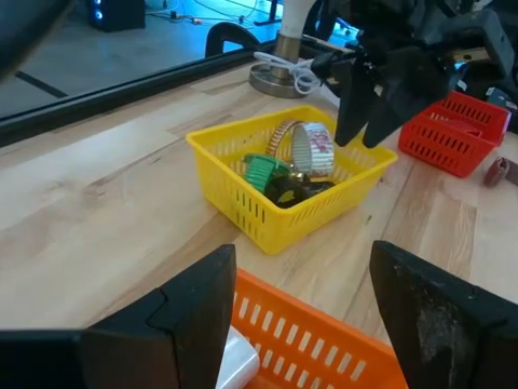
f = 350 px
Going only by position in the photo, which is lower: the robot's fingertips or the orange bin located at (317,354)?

The orange bin located at (317,354).

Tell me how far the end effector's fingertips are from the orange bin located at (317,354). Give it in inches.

Roughly 3.3 in.

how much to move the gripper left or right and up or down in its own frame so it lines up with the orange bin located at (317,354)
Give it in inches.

Right 0.4 in, then down 2.9 in.

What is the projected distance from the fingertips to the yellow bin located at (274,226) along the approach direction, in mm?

Roughly 118 mm.

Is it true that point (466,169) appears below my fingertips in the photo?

No.

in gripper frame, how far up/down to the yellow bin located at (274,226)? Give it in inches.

Down 1.7 in.

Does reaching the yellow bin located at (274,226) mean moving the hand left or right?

Left.

